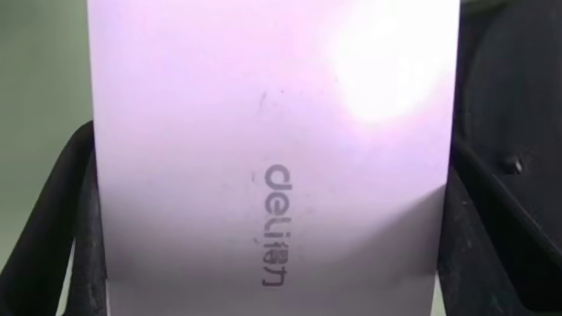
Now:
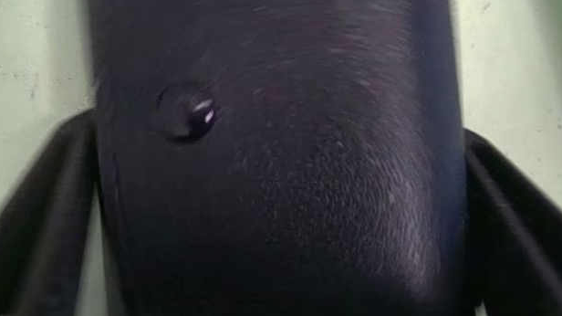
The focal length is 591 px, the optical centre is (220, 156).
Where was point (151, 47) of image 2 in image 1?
[493, 145]
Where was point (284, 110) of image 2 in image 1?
[546, 169]
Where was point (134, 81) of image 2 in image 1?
[486, 157]
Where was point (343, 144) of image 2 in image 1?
out of view
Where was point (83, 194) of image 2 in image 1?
on the gripper
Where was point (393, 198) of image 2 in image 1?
out of view
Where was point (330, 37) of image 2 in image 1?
out of view
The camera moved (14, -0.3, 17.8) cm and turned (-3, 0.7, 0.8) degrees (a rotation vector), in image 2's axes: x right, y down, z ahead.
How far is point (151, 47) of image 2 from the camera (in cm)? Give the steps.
In image 1: (493, 145)
Lens distortion: small
With the camera's turn undone = (493, 145) rotated by (3, -0.7, -0.8) degrees = (485, 110)
Disparity in x = 485 - 151 = 334 px
Pixels from centre = 485 - 220 = 265 px
Depth = (focal length × move right - pixels from centre × move ahead) / disparity = (591 × 14 - 265 × 17.8) / 334 = (8274 - 4717) / 334 = 3557 / 334 = 10.6 cm
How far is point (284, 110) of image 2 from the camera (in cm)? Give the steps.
In image 1: (546, 169)
Lens distortion: small
With the camera's turn undone = (546, 169) rotated by (3, -0.7, -0.8) degrees = (537, 134)
Disparity in x = 537 - 284 = 253 px
Pixels from centre = 537 - 220 = 317 px
Depth = (focal length × move right - pixels from centre × move ahead) / disparity = (591 × 14 - 317 × 17.8) / 253 = (8274 - 5642.6) / 253 = 2631.4 / 253 = 10.4 cm
